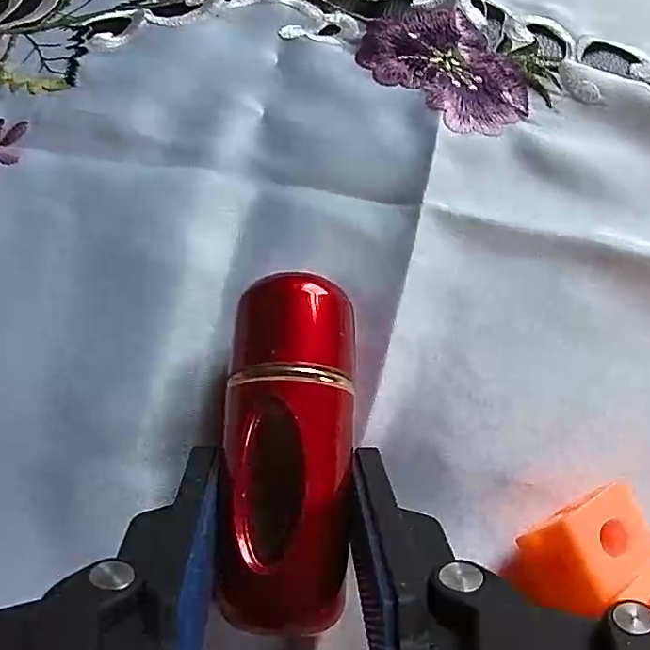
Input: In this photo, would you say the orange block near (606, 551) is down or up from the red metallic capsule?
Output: Down
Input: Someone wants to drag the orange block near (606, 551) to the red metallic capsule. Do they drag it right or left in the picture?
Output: Left
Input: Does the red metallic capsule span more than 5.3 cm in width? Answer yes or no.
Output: No
